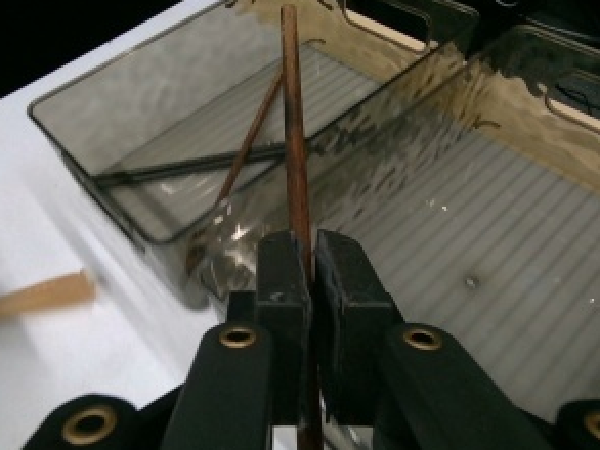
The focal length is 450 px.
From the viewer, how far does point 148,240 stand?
203 mm

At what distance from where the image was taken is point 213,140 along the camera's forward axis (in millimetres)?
348

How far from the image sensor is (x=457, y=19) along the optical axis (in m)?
0.313

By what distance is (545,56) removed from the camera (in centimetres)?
29.2

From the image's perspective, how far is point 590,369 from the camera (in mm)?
239

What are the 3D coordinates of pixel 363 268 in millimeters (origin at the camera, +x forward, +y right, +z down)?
(86, 12, 8)

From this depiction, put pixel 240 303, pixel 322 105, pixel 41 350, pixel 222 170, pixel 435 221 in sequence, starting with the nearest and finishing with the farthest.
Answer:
pixel 240 303, pixel 41 350, pixel 435 221, pixel 222 170, pixel 322 105

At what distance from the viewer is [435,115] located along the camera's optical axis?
279 millimetres

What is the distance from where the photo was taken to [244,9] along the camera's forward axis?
0.347 metres

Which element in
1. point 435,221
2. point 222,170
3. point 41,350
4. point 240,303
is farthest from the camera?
point 222,170

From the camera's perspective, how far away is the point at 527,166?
321mm

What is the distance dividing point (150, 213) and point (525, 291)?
24.2 centimetres

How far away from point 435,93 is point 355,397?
219 mm

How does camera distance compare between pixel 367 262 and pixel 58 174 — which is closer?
pixel 367 262

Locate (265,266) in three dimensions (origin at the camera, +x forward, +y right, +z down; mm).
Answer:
(87, -7, 8)

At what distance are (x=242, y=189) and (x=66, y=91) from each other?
15.4 centimetres

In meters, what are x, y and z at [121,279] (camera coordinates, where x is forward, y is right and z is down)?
(0.279, -0.116, 0.035)

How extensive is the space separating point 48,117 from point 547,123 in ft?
1.090

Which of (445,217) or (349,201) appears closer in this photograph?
(349,201)

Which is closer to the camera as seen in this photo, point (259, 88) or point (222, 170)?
point (222, 170)

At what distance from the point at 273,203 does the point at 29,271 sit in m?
0.180

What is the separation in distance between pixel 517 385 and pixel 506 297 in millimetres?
50

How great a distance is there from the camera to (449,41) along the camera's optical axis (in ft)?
0.941
